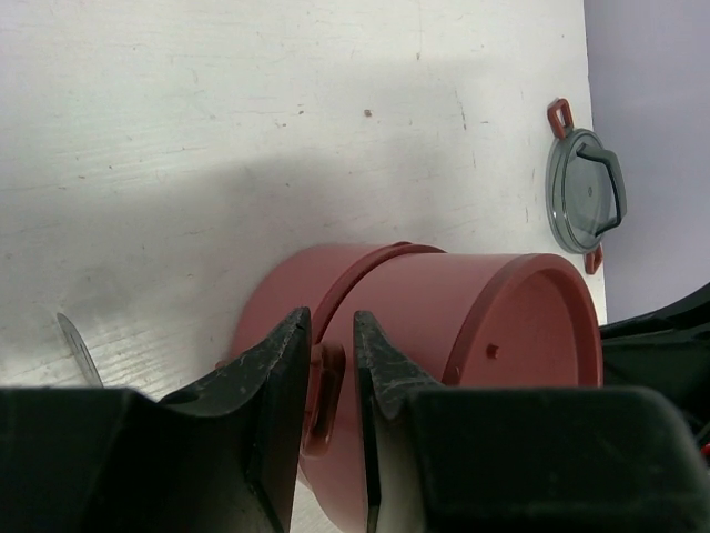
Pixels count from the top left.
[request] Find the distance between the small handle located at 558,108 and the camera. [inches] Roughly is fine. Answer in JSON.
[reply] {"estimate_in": 18}
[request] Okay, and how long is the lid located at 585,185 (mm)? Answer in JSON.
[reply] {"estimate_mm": 139}
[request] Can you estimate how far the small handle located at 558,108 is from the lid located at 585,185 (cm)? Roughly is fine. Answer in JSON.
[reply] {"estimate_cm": 9}
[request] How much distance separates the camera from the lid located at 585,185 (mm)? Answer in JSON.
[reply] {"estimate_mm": 492}
